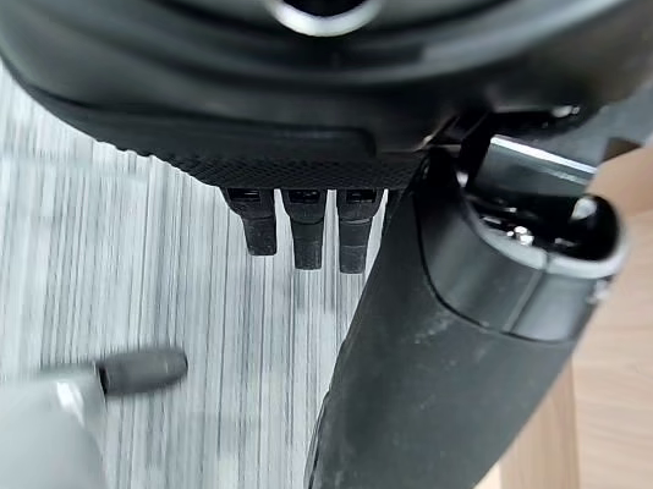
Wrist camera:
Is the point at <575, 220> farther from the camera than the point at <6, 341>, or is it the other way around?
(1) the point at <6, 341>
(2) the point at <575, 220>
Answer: 1
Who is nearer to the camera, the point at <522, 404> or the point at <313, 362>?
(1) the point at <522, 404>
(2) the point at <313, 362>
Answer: 1
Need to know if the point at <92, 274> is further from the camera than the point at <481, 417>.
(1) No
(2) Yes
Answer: 2
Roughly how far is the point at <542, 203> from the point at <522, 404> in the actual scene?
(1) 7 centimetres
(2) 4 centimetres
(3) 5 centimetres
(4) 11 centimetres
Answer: 2
